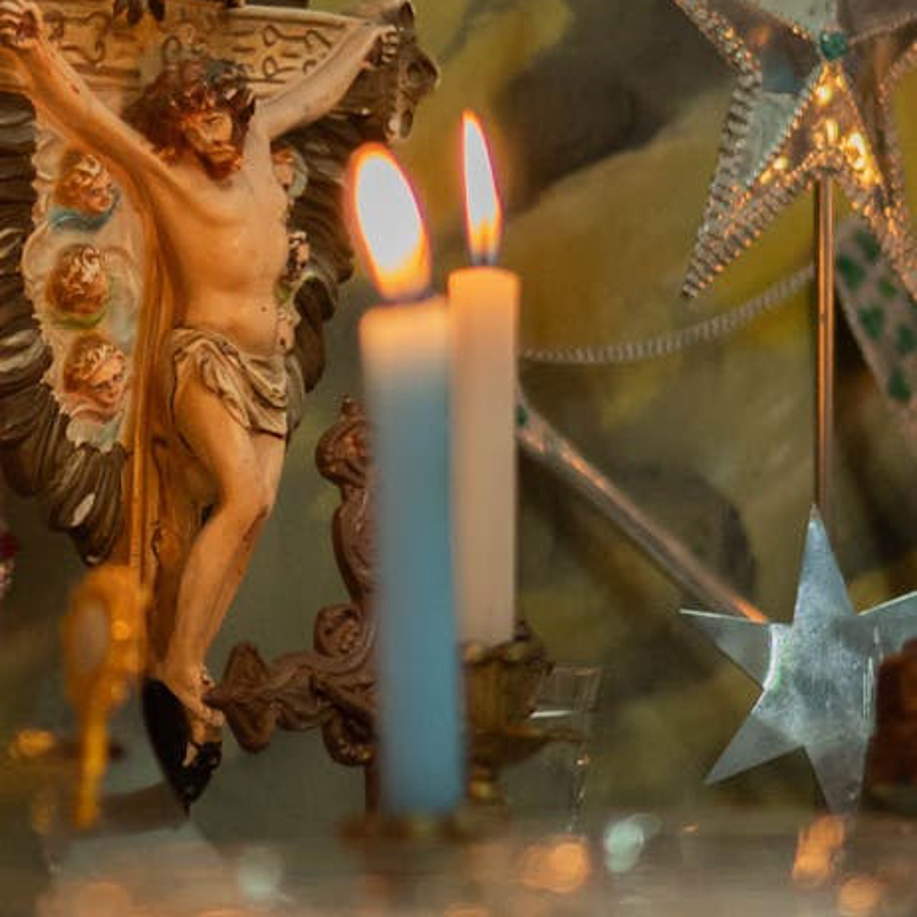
### Could you tell me the width of the blue candle at (409, 499) (centimetres)? Digits only.
1.8

### Estimate the physical length of the blue candle at (409, 499) from the picture. In centimetres, please. Digits only.
15.8

